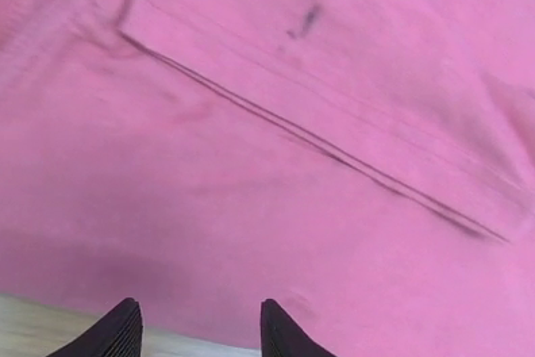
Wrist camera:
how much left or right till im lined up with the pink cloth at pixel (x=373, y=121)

2.8 in to the right

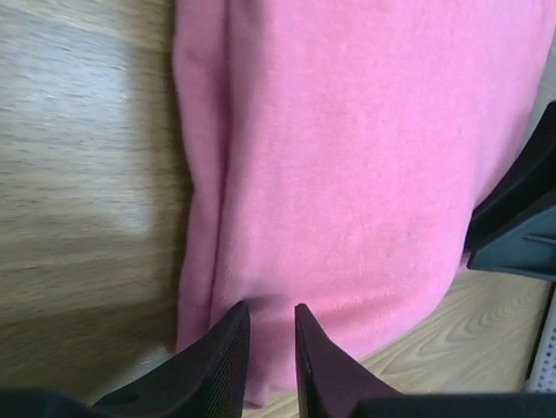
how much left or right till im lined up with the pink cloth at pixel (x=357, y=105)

1.2 in to the right

